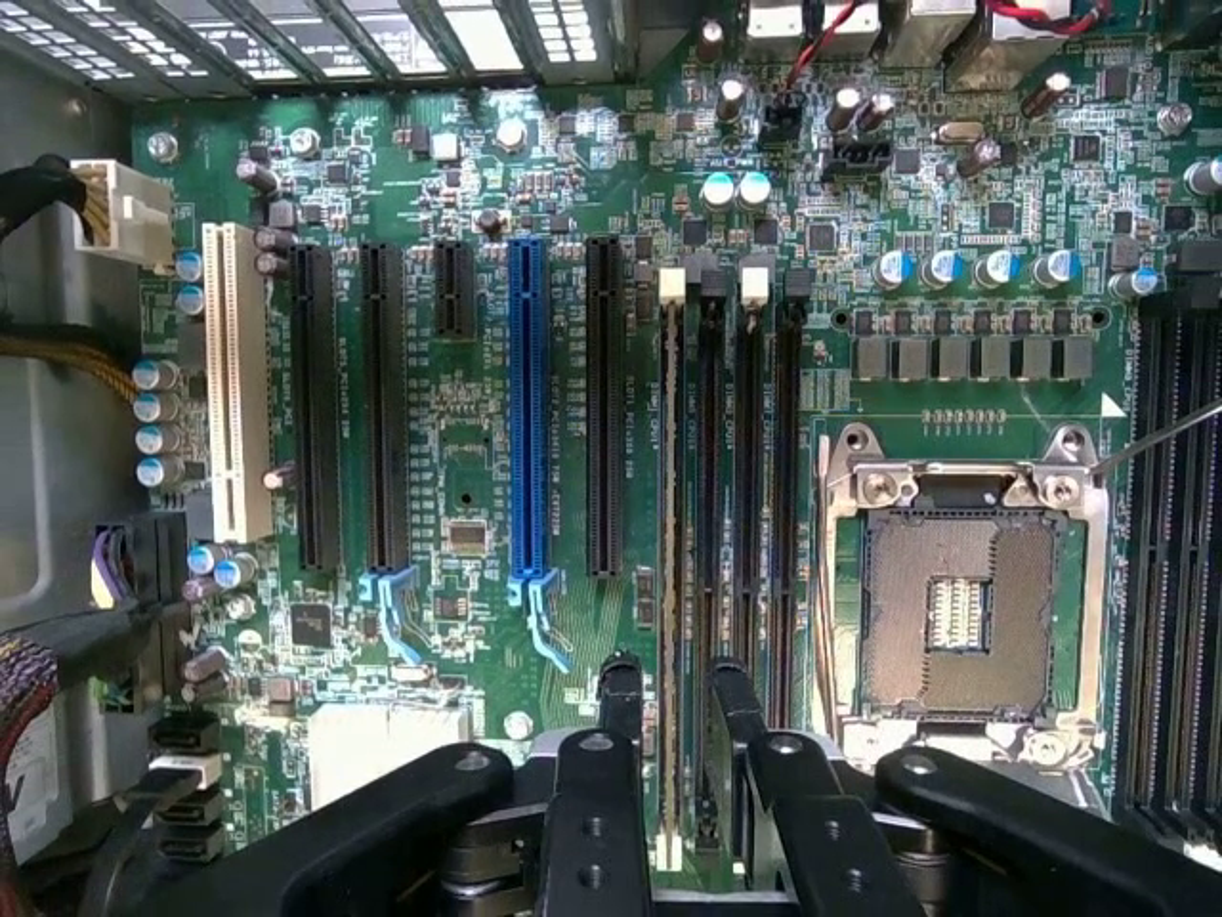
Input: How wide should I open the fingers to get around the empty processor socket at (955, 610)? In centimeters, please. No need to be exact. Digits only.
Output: 5
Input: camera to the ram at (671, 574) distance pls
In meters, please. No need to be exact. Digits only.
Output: 0.21
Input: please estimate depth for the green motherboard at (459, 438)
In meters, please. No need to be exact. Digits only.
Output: 0.21
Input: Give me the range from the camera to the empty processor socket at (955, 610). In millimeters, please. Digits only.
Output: 203
